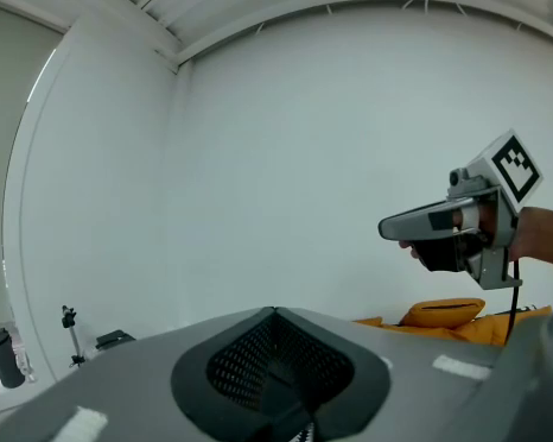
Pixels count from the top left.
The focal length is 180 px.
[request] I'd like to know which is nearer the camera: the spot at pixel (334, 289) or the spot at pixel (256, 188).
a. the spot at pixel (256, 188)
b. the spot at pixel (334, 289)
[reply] b. the spot at pixel (334, 289)
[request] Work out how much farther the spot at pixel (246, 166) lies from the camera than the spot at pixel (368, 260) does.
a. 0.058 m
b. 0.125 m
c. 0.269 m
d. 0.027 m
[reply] c. 0.269 m
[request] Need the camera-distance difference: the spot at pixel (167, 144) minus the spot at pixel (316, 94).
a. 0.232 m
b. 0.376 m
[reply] b. 0.376 m
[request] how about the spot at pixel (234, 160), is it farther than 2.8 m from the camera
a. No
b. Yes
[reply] a. No
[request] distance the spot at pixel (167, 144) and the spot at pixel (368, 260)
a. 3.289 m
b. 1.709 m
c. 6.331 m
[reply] b. 1.709 m
